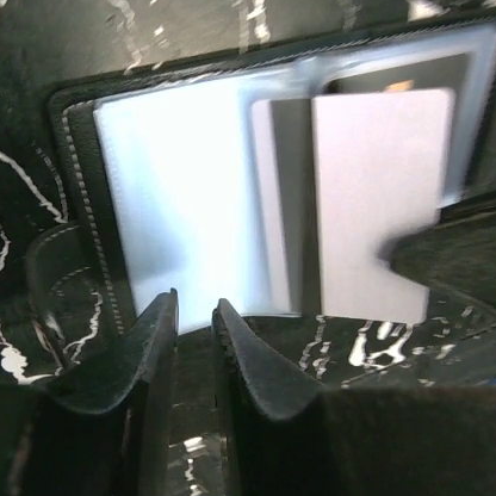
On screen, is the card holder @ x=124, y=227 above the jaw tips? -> yes
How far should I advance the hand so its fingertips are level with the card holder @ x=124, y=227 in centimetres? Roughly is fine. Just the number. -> 2
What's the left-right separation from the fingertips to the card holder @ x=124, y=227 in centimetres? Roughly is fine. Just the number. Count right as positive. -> -2
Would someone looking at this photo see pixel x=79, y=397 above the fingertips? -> no
